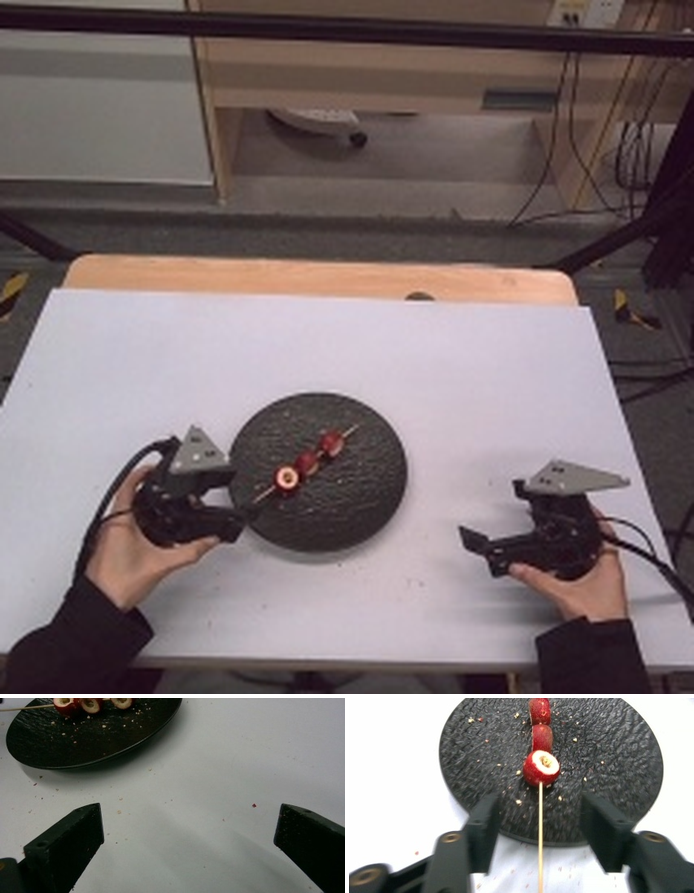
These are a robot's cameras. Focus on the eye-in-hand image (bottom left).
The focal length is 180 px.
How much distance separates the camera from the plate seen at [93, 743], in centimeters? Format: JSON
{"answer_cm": 18.6}
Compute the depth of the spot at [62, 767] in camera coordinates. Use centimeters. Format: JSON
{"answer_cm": 15.4}
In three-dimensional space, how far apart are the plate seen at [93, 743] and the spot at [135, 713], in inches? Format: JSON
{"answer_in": 2.5}
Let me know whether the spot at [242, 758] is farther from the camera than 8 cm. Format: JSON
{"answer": true}
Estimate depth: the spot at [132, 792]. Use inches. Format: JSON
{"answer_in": 6.2}
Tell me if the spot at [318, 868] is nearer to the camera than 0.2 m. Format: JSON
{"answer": true}
